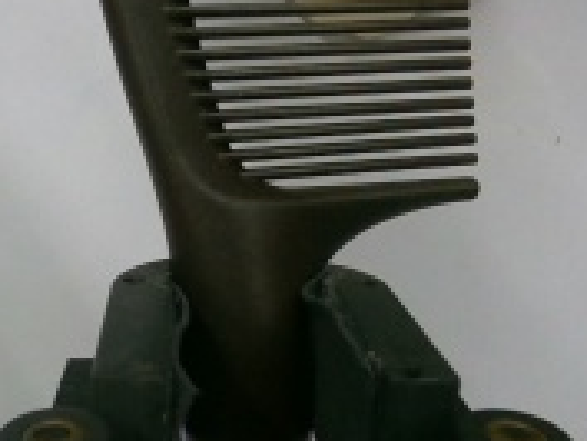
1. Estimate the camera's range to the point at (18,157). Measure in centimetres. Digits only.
21.7
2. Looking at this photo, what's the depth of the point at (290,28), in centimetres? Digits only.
9.4
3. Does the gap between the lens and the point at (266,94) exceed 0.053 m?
Yes.
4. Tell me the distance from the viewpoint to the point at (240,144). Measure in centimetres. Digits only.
9.3
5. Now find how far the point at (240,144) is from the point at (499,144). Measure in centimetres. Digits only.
16.9
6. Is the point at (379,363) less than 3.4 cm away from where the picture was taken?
No.
